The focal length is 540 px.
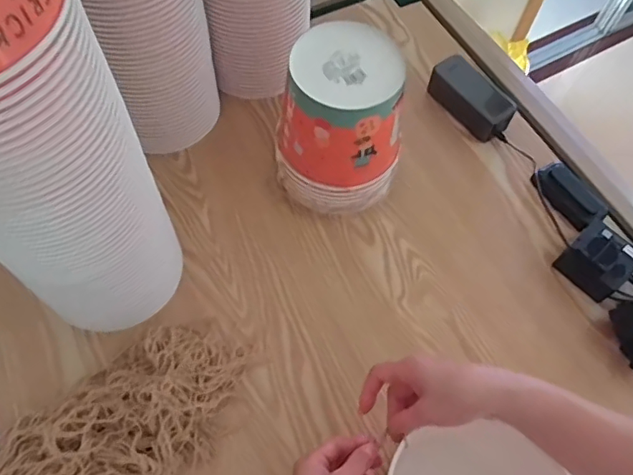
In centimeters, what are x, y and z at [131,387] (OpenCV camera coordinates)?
(-19.3, 15.6, 56.3)

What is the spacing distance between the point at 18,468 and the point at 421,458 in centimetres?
40.3

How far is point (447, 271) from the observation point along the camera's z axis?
0.70m

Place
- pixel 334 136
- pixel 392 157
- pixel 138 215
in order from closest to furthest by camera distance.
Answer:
pixel 138 215, pixel 334 136, pixel 392 157

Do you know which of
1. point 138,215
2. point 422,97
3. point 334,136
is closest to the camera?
point 138,215

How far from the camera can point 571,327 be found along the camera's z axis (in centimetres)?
66.5

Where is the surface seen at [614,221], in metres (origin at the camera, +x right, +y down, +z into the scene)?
(0.415, -0.023, 0.743)

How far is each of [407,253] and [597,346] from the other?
0.843 feet

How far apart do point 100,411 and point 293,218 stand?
0.32m

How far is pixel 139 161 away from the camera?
53.1 cm

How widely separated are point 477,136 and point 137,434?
59.7 cm

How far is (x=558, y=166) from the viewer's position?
0.75 metres

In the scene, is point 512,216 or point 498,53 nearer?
point 512,216

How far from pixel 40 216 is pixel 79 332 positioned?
260 mm

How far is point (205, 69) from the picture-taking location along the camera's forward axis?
0.71 m

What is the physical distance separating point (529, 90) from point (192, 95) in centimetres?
52.2

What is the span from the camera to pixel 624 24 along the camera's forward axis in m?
2.03

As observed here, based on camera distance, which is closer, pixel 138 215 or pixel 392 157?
pixel 138 215

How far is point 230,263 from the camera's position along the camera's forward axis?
0.69 metres

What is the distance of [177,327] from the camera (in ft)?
2.07

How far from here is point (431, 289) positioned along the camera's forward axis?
2.254 feet

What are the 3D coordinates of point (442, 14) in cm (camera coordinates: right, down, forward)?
(21.6, -38.3, 92.7)

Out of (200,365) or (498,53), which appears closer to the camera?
(200,365)
